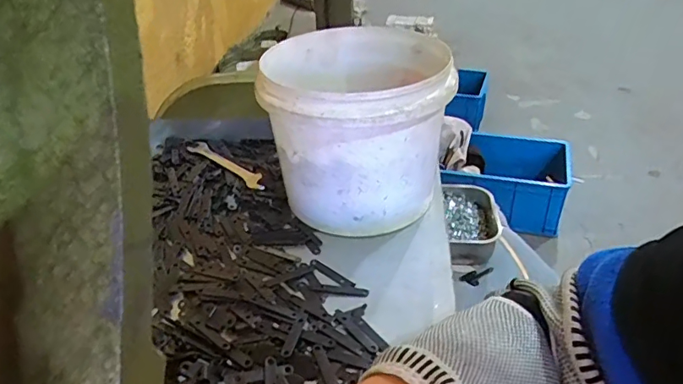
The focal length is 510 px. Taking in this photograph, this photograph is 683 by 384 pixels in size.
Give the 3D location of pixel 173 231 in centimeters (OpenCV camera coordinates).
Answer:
(-17.5, 4.1, 53.0)

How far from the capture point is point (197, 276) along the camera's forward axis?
464mm

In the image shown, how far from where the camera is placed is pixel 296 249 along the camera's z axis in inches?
19.57

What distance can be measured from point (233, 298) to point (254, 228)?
0.325 ft

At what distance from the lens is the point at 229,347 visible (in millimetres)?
395

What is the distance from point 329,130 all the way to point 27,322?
33.5 cm

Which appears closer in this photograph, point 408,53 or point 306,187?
point 306,187

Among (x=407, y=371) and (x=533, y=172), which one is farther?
(x=533, y=172)

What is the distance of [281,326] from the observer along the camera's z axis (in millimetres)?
414

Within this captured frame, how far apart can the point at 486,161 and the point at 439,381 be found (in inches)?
62.81

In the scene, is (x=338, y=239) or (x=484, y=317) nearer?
(x=484, y=317)

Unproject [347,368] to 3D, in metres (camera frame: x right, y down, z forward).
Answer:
(0.005, 0.131, 0.379)

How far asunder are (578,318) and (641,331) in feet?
0.109

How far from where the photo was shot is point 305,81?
0.582m

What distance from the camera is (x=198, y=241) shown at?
1.672ft

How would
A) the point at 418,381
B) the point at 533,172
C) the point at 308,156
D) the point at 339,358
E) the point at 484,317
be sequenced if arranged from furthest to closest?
the point at 533,172
the point at 308,156
the point at 339,358
the point at 484,317
the point at 418,381

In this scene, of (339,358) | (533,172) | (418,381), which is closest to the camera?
(418,381)

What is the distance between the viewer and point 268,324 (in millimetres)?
417

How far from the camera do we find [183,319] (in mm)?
421

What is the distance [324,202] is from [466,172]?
1.340 m

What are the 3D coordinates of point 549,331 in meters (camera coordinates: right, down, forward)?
(0.128, 0.086, 0.311)

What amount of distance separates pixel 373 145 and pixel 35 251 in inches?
13.90

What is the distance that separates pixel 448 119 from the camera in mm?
1859
